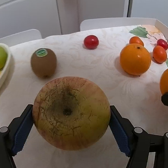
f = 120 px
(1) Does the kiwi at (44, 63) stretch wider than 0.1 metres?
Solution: No.
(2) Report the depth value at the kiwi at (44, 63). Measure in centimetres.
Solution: Somewhere near 18.8 centimetres.
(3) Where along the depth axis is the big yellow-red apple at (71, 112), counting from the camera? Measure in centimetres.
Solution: I'd estimate 8.4 centimetres.
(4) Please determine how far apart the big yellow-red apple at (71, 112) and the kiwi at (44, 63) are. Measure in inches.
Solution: approx 4.8 inches
